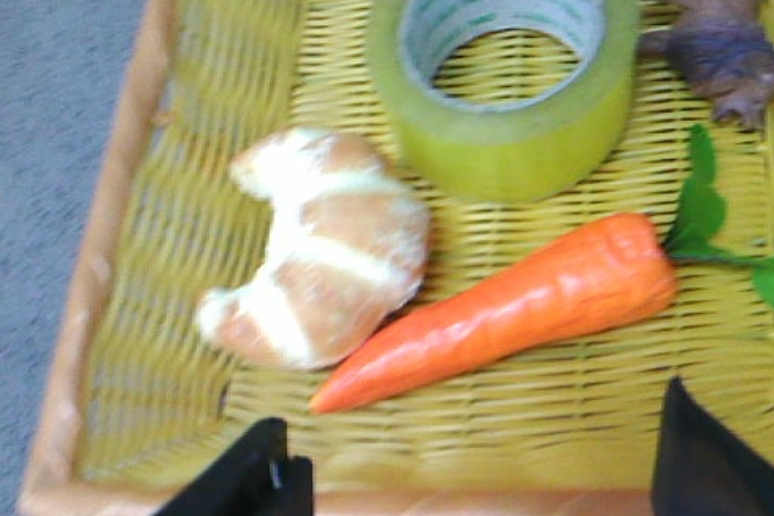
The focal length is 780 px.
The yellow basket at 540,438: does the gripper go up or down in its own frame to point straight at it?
Down.
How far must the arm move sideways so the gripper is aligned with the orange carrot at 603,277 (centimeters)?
5cm right.
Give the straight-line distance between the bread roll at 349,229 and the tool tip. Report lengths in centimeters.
~18cm.
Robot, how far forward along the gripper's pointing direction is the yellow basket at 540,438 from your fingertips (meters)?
~0.15m.
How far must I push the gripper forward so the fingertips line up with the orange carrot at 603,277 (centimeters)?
~16cm.
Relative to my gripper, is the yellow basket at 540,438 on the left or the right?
Right.
